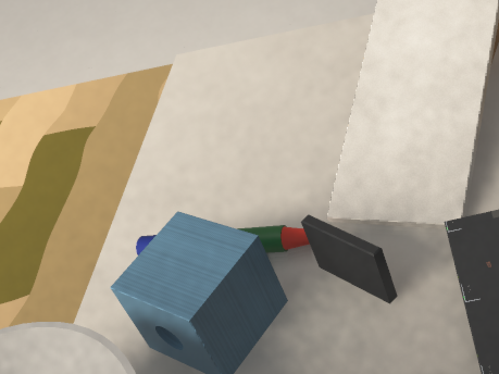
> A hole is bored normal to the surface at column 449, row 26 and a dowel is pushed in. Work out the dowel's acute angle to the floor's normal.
20°
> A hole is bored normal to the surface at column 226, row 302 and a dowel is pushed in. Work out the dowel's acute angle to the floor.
0°
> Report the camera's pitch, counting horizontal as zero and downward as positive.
38°
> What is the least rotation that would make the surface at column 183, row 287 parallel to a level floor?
0°
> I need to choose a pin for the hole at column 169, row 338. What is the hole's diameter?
1.9 centimetres
